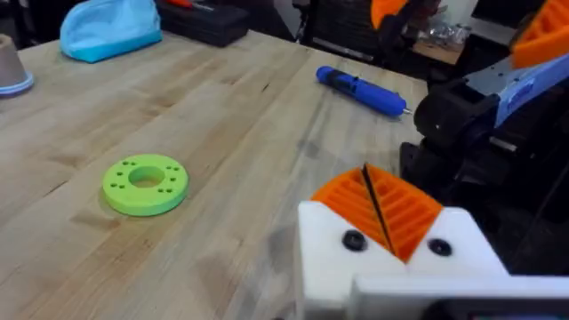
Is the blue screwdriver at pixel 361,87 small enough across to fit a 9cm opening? yes
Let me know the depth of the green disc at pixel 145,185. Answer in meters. 0.375m
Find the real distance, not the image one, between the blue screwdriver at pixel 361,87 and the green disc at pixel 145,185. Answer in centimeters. 46.2cm
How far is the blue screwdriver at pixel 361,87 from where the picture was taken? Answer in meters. 0.657m
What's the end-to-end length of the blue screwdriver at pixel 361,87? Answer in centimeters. 20.9cm
